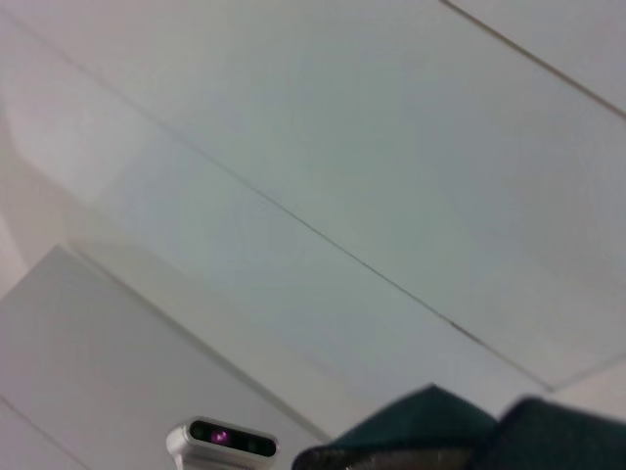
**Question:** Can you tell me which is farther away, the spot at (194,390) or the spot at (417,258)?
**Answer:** The spot at (194,390).

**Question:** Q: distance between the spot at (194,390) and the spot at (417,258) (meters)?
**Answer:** 0.868 m.

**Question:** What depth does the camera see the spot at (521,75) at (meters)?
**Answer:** 0.467 m.

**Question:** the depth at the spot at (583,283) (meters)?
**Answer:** 0.584 m.

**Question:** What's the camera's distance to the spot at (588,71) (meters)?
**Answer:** 0.437 m.

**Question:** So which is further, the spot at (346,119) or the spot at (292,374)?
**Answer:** The spot at (292,374).

